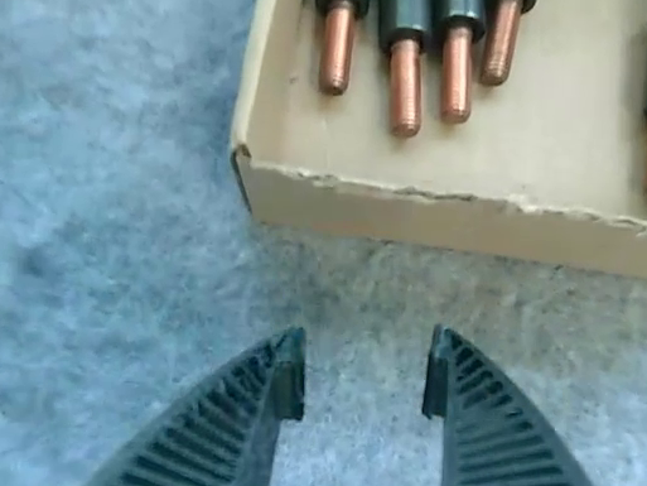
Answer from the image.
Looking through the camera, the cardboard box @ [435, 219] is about 149 mm away.
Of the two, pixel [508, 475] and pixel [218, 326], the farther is pixel [218, 326].
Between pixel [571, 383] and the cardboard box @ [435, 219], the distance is 70 mm.
